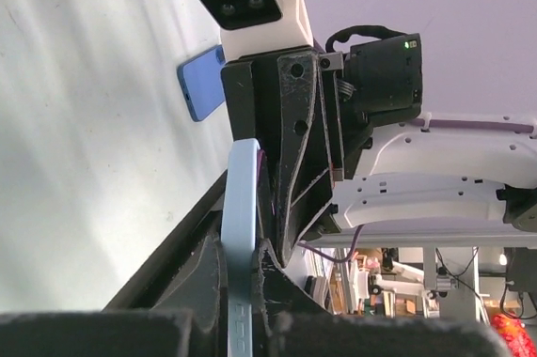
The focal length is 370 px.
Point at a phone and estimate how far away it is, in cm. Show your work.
Position in the image: (199, 78)
Opposite edges: (197, 55), (215, 108)
Span in pixels = sqrt((215 - 197)^2 + (108 - 55)^2) = 56 px
Real span: about 7.0 cm
Depth = focal length * real span / span in pixels = 370 * 7.0 / 56 = 46.2 cm
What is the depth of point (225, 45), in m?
0.239
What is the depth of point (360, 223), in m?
0.486
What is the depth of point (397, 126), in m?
0.350
